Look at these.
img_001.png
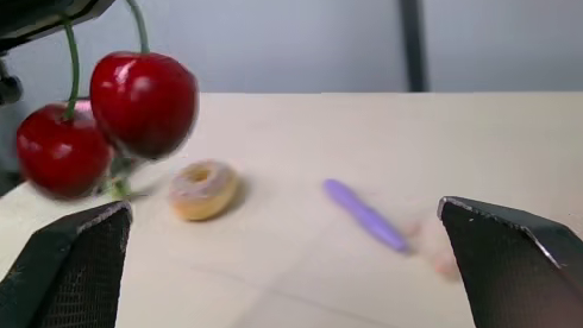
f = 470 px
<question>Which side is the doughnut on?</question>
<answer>Left.</answer>
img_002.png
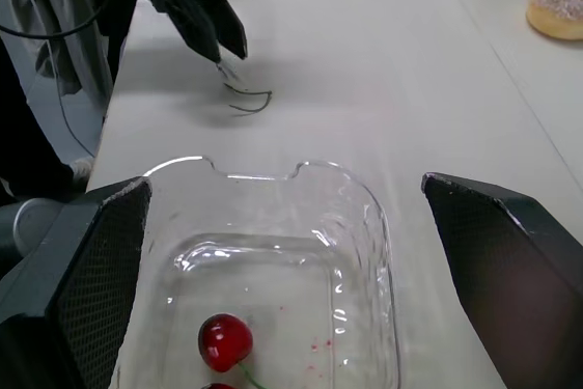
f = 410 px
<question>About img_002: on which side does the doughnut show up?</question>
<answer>Right.</answer>
